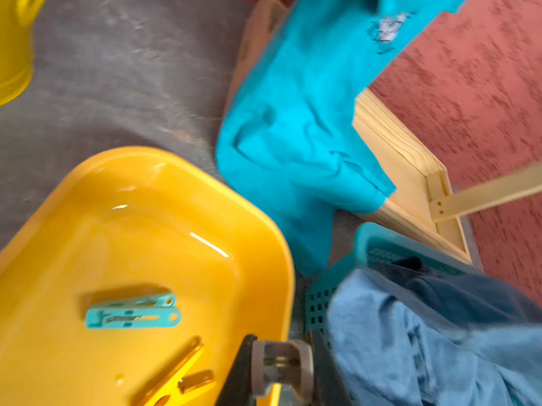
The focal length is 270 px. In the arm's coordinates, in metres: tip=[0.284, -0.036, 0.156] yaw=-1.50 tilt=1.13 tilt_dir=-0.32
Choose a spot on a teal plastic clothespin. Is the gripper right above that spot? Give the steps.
Teal plastic clothespin: pixel (132, 315)
Spot straight below the gripper: (158, 352)
Offset right in the image ≈ -0.026 m
Offset up in the image ≈ 0.020 m
Image right, in the arm's axes = (cos(yaw), sin(yaw)) = (cos(-1.50), sin(-1.50)) = (0.071, -0.997)
Image up, in the arm's axes = (-sin(yaw), cos(yaw)) = (0.997, 0.071)
Move = offset right · image right + offset up · image up = -0.026 · (0.071, -0.997) + 0.020 · (0.997, 0.071) = (0.018, 0.027) m
New position = tip + move = (0.284, -0.036) + (0.018, 0.027) = (0.302, -0.009) m
Length of the move = √(0.018² + 0.027²) = 0.032 m
Lined up (within 0.02 m)? 0.032 ≥ 0.02, so no
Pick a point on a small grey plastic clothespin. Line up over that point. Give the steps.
Small grey plastic clothespin: pixel (282, 365)
Spot straight below the gripper: (158, 352)
Offset right in the image ≈ -0.012 m, after correcting for the viewing angle (in raw pixels, the point is right of the landing spot)
Offset up in the image ≈ -0.005 m
Image right, in the arm's axes = (cos(yaw), sin(yaw)) = (cos(-1.50), sin(-1.50)) = (0.071, -0.997)
Image up, in the arm's axes = (-sin(yaw), cos(yaw)) = (0.997, 0.071)
Move = offset right · image right + offset up · image up = -0.012 · (0.071, -0.997) + (-0.005) · (0.997, 0.071) = (-0.006, 0.012) m
New position = tip + move = (0.284, -0.036) + (-0.006, 0.012) = (0.278, -0.024) m
Length of the move = √((-0.006)² + 0.012²) = 0.013 m
Lined up already (within 0.02 m)? 0.013 < 0.02, so yes
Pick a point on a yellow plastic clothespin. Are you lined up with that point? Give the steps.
Yellow plastic clothespin: pixel (172, 386)
Spot straight below the gripper: (158, 352)
Offset right in the image ≈ 0.011 m
Offset up in the image ≈ -0.019 m
Image right, in the arm's axes = (cos(yaw), sin(yaw)) = (cos(-1.50), sin(-1.50)) = (0.071, -0.997)
Image up, in the arm's axes = (-sin(yaw), cos(yaw)) = (0.997, 0.071)
Move = offset right · image right + offset up · image up = 0.011 · (0.071, -0.997) + (-0.019) · (0.997, 0.071) = (-0.018, -0.012) m
New position = tip + move = (0.284, -0.036) + (-0.018, -0.012) = (0.266, -0.048) m
Length of the move = √((-0.018)² + (-0.012)²) = 0.022 m
Lined up (within 0.02 m)? 0.022 ≥ 0.02, so no
